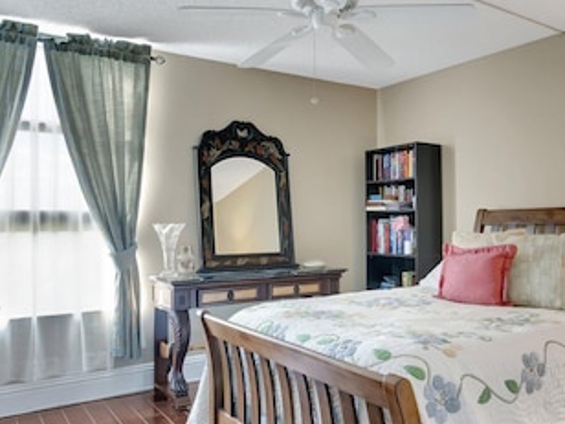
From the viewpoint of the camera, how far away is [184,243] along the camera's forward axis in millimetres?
4237

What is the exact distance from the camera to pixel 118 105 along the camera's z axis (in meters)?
3.92

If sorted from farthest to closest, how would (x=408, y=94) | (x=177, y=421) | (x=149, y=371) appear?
(x=408, y=94) → (x=149, y=371) → (x=177, y=421)

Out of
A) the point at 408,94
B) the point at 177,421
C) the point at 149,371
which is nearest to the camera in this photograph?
the point at 177,421

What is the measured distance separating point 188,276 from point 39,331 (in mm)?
1025

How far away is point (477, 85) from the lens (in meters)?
4.20

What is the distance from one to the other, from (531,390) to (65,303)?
3.06 meters

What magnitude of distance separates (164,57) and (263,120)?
3.00 ft

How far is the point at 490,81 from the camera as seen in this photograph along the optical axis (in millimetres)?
4089

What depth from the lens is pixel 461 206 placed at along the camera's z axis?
4352mm

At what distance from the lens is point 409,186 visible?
4.61 metres

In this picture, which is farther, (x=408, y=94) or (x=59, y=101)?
(x=408, y=94)

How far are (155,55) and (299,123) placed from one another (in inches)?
52.1

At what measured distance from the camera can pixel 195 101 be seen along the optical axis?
4.31m

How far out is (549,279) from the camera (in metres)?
2.61

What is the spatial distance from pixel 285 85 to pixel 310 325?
9.57 feet

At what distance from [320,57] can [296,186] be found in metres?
1.12

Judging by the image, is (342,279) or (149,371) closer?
(149,371)

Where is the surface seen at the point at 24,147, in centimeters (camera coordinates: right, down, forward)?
(-168, -42, 373)

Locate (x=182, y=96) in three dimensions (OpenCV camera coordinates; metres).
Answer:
(-0.75, -0.88, 4.26)

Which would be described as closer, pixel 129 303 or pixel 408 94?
pixel 129 303

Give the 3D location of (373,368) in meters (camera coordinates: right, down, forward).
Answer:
(0.31, 0.52, 1.75)

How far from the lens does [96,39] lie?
12.6 ft
